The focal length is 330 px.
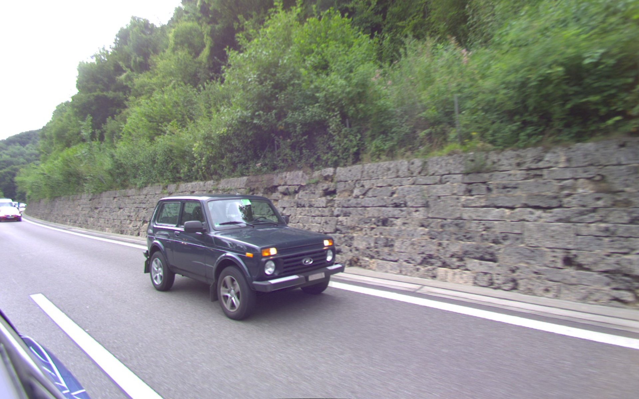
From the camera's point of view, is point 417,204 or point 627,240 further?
point 417,204

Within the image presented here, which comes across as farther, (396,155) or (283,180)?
(283,180)

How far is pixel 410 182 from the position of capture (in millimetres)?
6456

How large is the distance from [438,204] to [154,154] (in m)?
13.4

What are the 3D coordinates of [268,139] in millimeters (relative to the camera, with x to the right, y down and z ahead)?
(-1465, -1834, 10551)

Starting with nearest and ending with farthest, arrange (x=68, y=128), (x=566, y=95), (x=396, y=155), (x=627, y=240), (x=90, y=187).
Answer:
1. (x=627, y=240)
2. (x=566, y=95)
3. (x=396, y=155)
4. (x=90, y=187)
5. (x=68, y=128)

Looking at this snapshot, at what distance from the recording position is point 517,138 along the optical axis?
5581mm

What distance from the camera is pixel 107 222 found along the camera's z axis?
1790 centimetres

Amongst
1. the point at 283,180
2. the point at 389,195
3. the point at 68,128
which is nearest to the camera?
the point at 389,195

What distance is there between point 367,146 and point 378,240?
243 centimetres

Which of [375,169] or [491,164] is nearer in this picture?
[491,164]

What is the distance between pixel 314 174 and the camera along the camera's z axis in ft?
27.6

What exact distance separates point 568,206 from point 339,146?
4650 mm

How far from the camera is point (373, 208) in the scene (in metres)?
6.87

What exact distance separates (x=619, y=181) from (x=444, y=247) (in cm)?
248

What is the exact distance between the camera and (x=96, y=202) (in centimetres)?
2051

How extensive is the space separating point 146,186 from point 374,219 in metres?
12.6

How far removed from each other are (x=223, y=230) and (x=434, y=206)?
12.4ft

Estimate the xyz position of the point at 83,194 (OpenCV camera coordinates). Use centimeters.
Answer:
(-1630, -31, 2343)

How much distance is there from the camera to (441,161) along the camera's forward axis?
6.20 m

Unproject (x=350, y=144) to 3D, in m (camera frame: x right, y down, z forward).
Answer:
(0.86, -1.25, 7.87)

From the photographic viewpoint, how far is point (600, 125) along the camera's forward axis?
493 cm

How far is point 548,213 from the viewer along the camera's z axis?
192 inches
